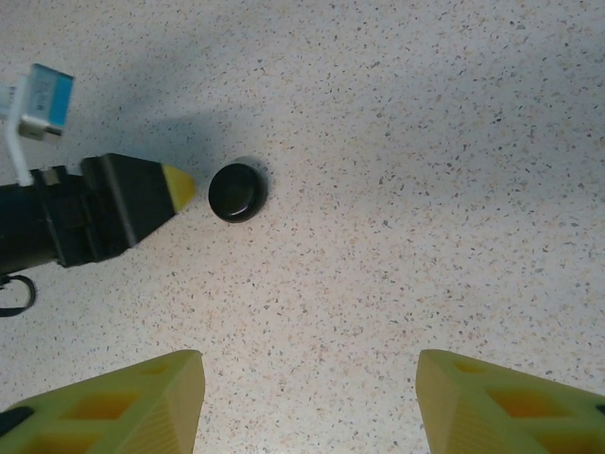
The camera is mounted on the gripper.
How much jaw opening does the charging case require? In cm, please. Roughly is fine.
5 cm.

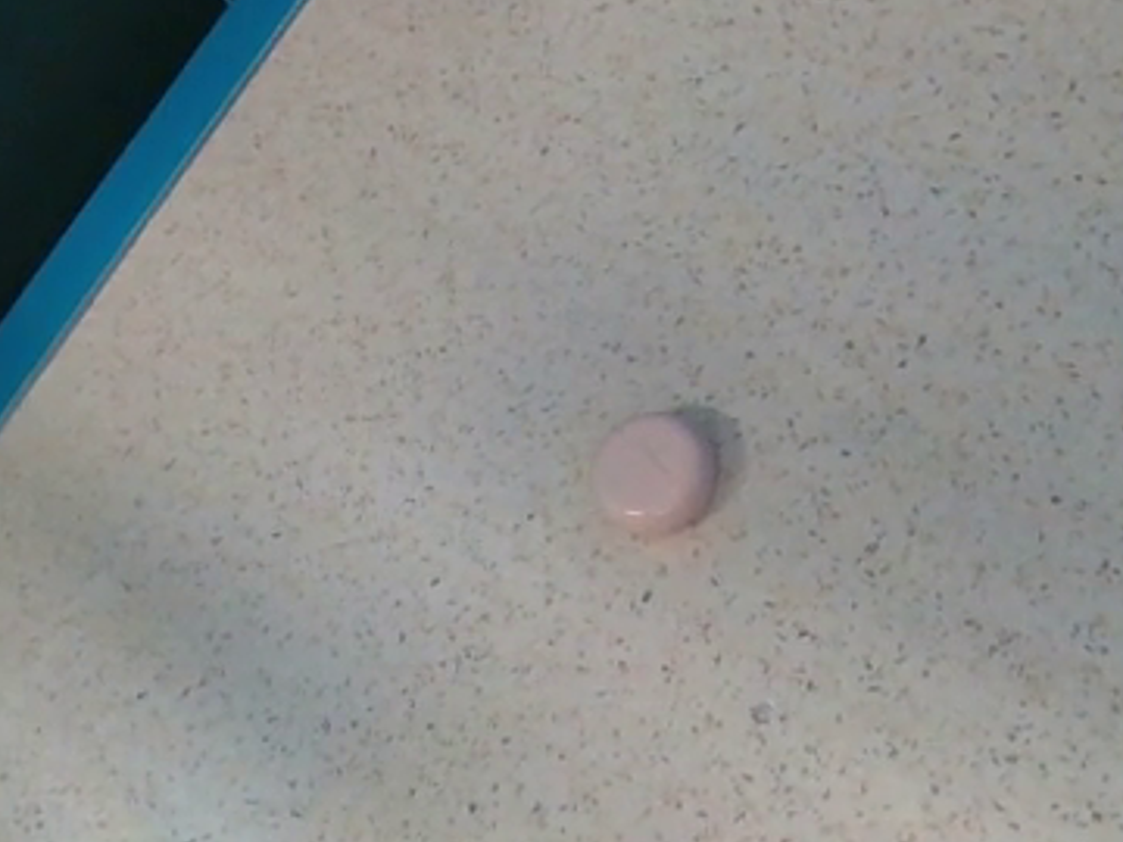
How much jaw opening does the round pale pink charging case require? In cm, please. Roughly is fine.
5 cm.

